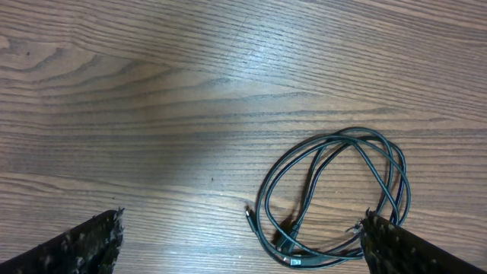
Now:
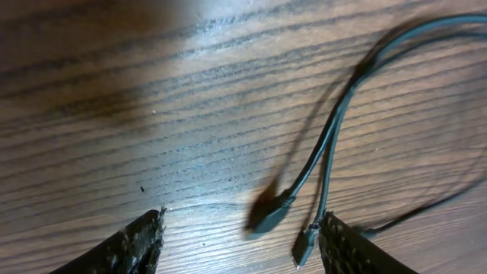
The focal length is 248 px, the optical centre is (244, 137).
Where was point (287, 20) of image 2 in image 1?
[294, 118]
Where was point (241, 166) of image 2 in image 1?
[261, 180]
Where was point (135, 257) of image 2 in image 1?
on the gripper
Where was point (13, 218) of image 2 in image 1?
[155, 176]
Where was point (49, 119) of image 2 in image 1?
[190, 137]
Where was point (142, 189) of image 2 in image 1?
[212, 179]
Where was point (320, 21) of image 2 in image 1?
[309, 121]
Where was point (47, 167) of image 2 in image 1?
[179, 157]
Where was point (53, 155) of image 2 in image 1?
[184, 152]
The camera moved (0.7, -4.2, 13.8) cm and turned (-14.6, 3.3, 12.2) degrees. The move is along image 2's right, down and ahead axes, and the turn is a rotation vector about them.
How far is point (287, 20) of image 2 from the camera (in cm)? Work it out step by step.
Match in image 1: (294, 118)
Lens distortion: small
Corrected for the turn = (294, 118) rotated by (14.6, -3.3, -12.2) degrees = (269, 43)
Disparity in y = 43 - 20 = 23 px
Pixels from centre = 43 - 137 = -94 px
Depth = (focal length * move down - pixels from centre * move ahead) / disparity = (248 * (-4.2) - (-94) * 13.8) / 23 = (-1041.6 - (-1297.2)) / 23 = 255.6 / 23 = 11.1 cm
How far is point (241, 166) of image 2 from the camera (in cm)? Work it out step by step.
Match in image 1: (261, 180)
Lens distortion: small
Corrected for the turn = (261, 180) rotated by (14.6, -3.3, -12.2) degrees = (249, 114)
Disparity in y = 114 - 166 = -52 px
Pixels from centre = 114 - 137 = -23 px
Depth = (focal length * move down - pixels from centre * move ahead) / disparity = (248 * (-4.2) - (-23) * 13.8) / (-52) = (-1041.6 - (-317.4)) / (-52) = -724.2 / (-52) = 13.9 cm
